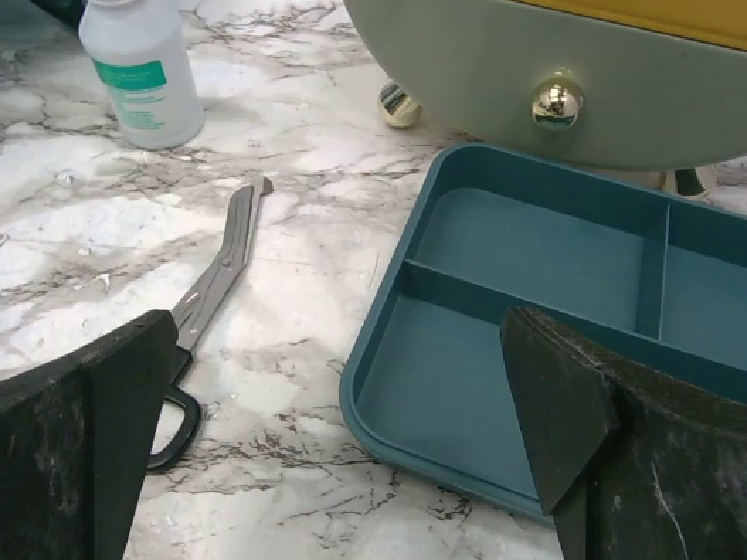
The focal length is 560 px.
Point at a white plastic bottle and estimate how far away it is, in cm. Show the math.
Location: (131, 36)
Opposite edges: (91, 57), (177, 17)
Span in pixels = √((177 - 91)² + (57 - 17)²) = 95 px
Real span ≈ 4.3 cm
Depth = focal length · real span / span in pixels = 560 · 4.3 / 95 = 25.3 cm
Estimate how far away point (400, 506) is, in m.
0.199
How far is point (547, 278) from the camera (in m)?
0.257
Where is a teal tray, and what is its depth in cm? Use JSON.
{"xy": [698, 291], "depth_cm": 25.5}
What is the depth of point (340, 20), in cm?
37.9
